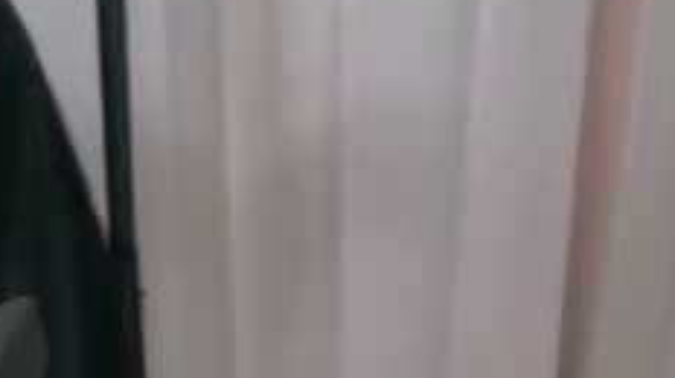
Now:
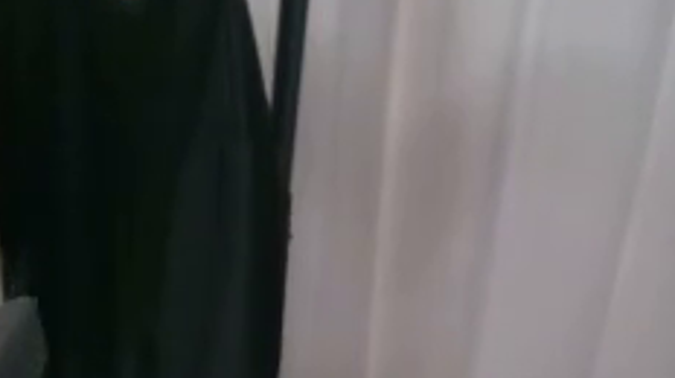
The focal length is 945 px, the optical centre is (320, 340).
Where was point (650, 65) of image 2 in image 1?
[470, 87]
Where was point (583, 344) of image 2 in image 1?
[448, 359]
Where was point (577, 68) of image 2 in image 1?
[403, 97]
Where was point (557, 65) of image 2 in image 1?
[383, 96]
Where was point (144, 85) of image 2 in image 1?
out of view
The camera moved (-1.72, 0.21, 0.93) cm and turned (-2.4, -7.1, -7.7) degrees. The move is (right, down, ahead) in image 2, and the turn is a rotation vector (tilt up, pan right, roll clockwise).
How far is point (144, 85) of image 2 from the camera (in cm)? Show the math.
In image 1: out of view, so can't triangulate
Estimated depth ≈ 61.5 cm
